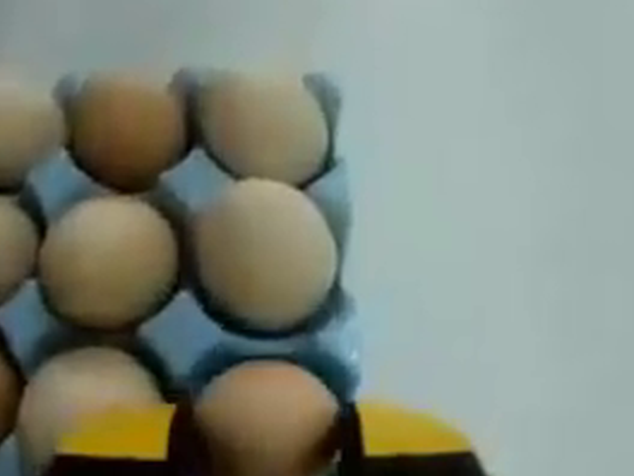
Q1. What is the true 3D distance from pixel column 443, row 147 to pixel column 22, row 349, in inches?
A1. 6.8 in.

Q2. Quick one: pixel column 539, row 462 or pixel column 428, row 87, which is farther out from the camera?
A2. Pixel column 428, row 87.

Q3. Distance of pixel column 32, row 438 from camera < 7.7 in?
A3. Yes.

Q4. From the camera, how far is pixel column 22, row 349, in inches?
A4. 4.9 in.

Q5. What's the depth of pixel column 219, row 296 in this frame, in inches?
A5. 5.2 in.

